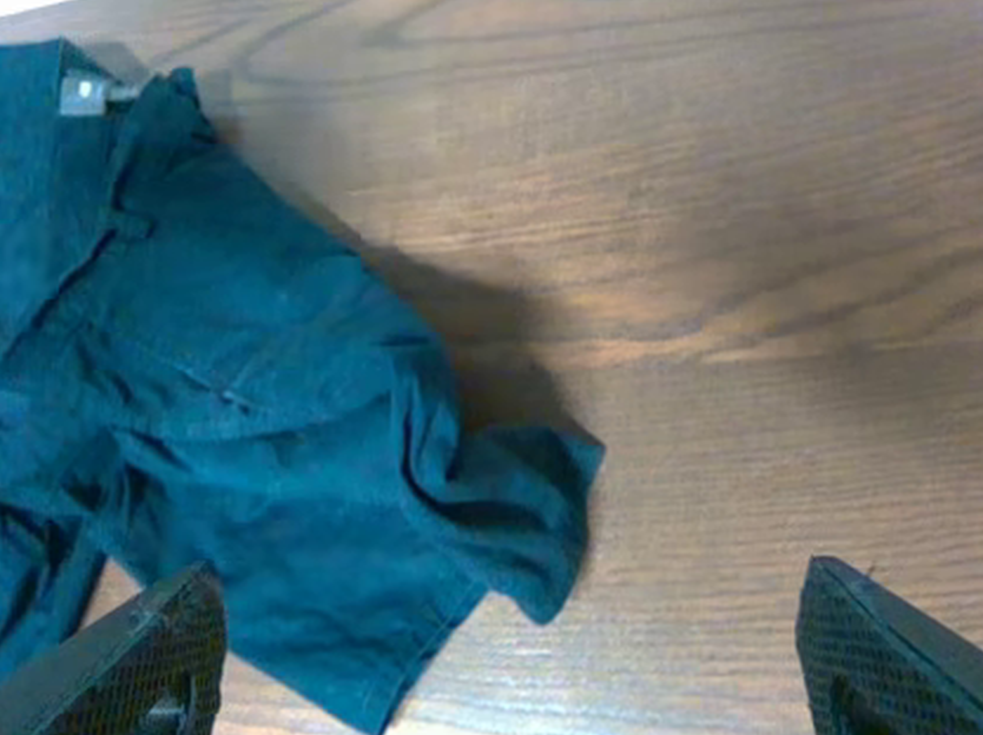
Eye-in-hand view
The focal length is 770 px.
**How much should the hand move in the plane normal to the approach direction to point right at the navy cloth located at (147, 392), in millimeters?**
Left by 185 mm, down by 115 mm

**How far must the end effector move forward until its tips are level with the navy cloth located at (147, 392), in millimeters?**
273 mm

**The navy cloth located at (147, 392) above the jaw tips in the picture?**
Yes

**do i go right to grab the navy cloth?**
No

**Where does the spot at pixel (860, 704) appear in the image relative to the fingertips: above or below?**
Below

